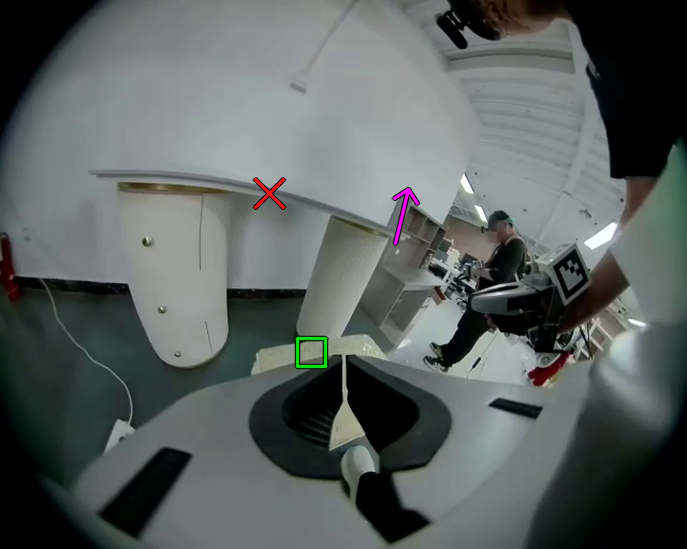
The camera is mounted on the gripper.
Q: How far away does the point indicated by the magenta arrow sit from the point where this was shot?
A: The estimated depth of the point indicated by the magenta arrow from the camera is 108 centimetres.
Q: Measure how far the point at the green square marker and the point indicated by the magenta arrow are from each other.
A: The actual distance between the point at the green square marker and the point indicated by the magenta arrow is close to 123 centimetres.
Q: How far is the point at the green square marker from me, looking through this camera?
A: Looking through the camera, the point at the green square marker is about 39 centimetres away.
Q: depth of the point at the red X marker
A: The point at the red X marker lies at roughly 34 centimetres from the camera.
